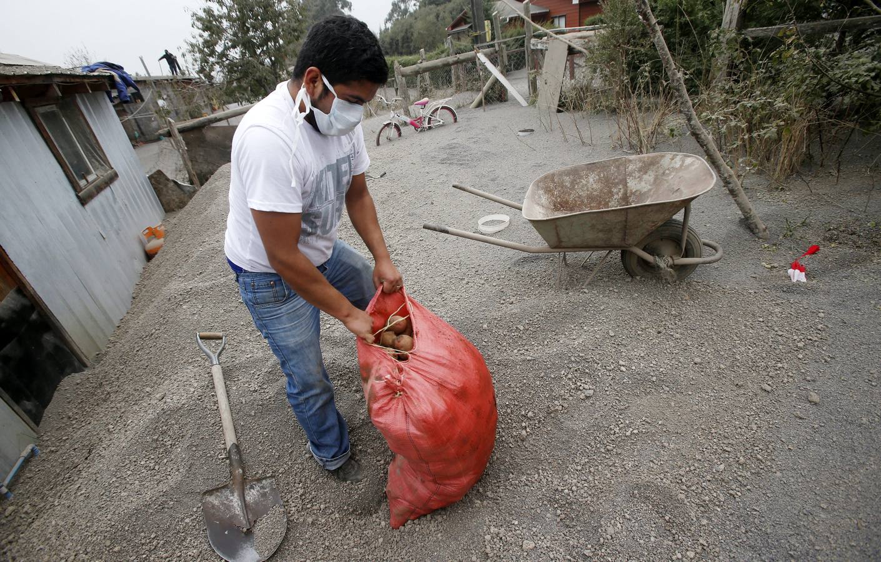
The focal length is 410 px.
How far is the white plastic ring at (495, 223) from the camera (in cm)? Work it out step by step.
Edge pixels: (477, 227), (510, 219)
Physical span ≈ 32.3 cm
Apparent span = sqrt((510 - 477)^2 + (227 - 219)^2) = 34 px
Distance from the camera = focal length * physical span / apparent span = 410 * 32.3 / 34 = 389.5 cm
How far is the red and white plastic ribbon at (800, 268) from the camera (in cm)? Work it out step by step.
Edge pixels: (812, 244), (796, 282)
Physical span ≈ 25.3 cm
Apparent span = sqrt((812 - 796)^2 + (282 - 244)^2) = 41 px
Distance from the camera = focal length * physical span / apparent span = 410 * 25.3 / 41 = 253.0 cm
